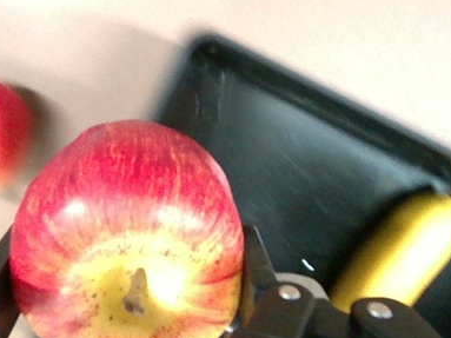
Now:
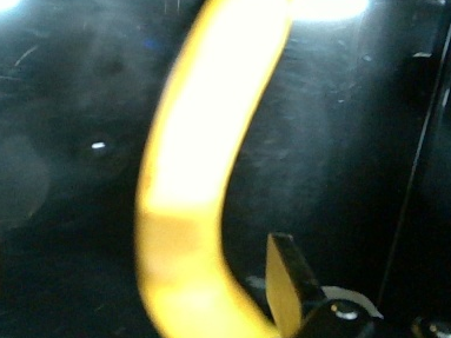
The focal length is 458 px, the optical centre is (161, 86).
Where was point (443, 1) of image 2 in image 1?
out of view
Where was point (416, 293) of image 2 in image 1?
out of view
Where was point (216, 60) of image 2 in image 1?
[416, 253]
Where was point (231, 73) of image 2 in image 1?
[423, 263]
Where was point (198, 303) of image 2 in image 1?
out of view
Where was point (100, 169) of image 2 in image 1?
hidden
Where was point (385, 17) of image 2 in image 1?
out of view
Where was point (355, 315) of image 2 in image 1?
on the gripper
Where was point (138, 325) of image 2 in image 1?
out of view
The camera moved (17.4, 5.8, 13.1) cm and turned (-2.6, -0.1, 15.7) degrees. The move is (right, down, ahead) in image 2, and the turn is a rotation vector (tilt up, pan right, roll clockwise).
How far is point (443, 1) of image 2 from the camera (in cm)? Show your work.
Match in image 1: out of view, so can't triangulate
Estimated depth ≈ 20.7 cm
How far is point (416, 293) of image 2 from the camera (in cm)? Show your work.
Match in image 1: out of view, so can't triangulate
Estimated depth ≈ 20.7 cm
